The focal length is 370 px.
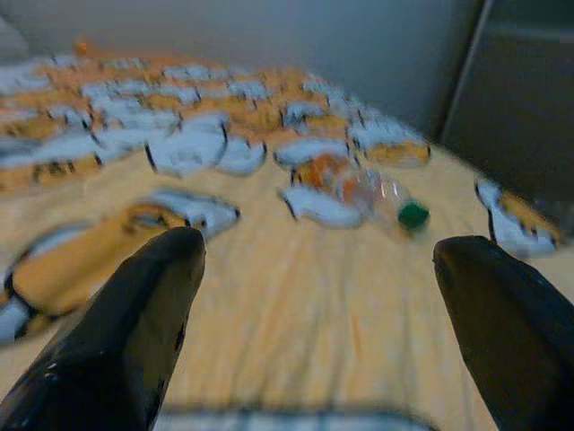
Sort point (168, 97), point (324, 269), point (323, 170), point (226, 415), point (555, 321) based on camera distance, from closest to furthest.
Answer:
point (555, 321)
point (226, 415)
point (324, 269)
point (323, 170)
point (168, 97)

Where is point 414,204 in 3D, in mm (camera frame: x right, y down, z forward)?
(135, -13, 393)

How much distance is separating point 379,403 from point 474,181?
0.370 metres

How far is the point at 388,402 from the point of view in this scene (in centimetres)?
24.8

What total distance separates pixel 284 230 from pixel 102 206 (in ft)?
0.606

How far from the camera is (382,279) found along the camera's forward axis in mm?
327

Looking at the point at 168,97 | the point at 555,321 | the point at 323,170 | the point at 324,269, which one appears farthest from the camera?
the point at 168,97

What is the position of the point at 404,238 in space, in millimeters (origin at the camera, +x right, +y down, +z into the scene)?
(119, 22, 377)

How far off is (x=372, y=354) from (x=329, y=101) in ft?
2.099

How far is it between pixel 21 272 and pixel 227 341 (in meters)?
0.167

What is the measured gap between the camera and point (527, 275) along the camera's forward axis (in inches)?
2.91

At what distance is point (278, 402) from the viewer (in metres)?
0.237

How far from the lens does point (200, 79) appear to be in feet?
2.935

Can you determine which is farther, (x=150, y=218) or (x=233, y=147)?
(x=233, y=147)

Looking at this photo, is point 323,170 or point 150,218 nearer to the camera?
point 150,218

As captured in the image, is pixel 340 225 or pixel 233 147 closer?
pixel 340 225

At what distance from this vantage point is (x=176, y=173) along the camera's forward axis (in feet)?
1.462

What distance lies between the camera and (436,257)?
10.5cm

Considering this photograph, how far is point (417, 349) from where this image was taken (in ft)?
0.909

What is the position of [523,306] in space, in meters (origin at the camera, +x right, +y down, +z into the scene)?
(0.043, 0.016, 0.067)

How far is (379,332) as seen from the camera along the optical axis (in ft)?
0.930

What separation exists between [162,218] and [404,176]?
0.315 metres

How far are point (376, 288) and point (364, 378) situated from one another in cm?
8.3
